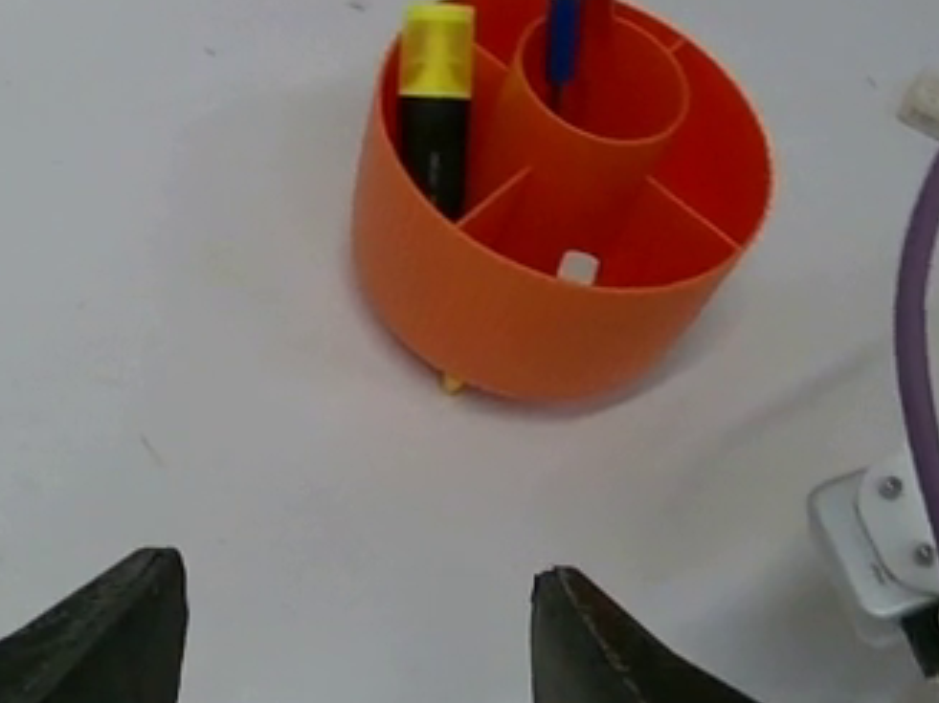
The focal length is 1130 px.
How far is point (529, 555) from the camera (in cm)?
42.6
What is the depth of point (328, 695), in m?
0.385
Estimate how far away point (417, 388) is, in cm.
45.0
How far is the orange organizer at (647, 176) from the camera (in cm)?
40.1
